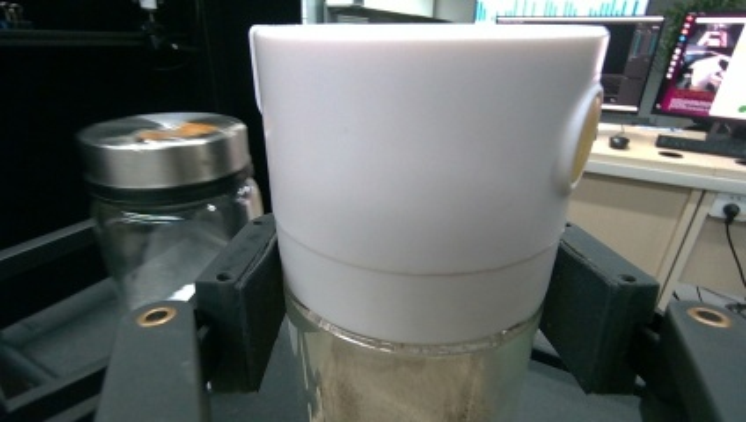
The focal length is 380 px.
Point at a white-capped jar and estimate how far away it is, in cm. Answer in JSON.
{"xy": [423, 176], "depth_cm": 5.3}
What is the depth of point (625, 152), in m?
1.358
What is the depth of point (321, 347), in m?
0.075
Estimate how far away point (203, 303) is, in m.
0.071
